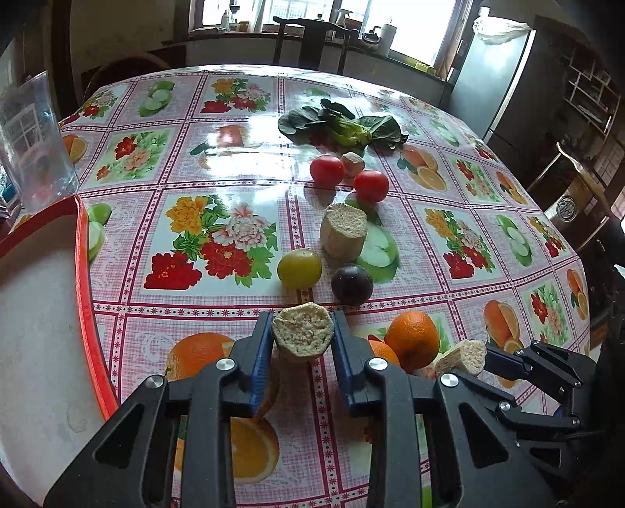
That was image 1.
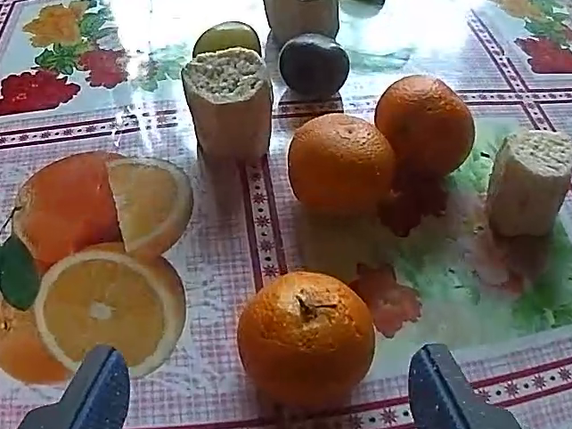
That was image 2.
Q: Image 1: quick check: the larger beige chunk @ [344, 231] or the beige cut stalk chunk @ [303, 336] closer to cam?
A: the beige cut stalk chunk
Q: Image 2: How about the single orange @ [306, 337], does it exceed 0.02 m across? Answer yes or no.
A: yes
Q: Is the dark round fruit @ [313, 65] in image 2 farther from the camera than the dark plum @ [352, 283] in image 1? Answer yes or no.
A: yes
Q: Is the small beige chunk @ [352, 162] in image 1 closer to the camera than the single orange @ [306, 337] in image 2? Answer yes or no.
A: no
